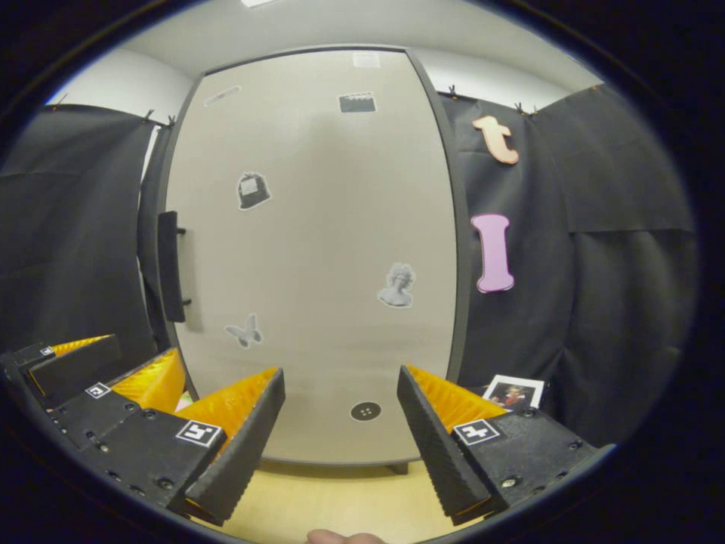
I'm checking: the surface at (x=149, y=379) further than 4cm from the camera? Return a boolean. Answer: true
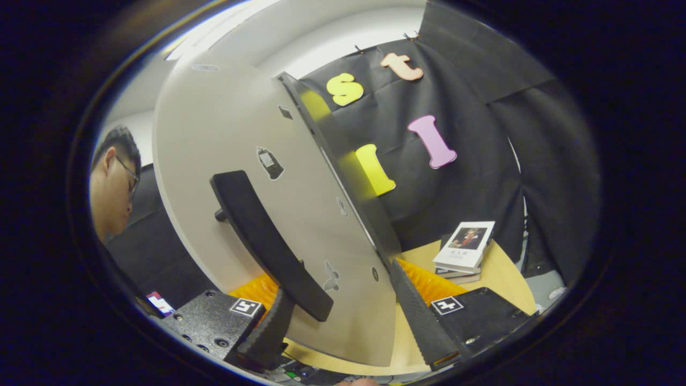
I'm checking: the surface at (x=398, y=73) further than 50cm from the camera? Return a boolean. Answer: true
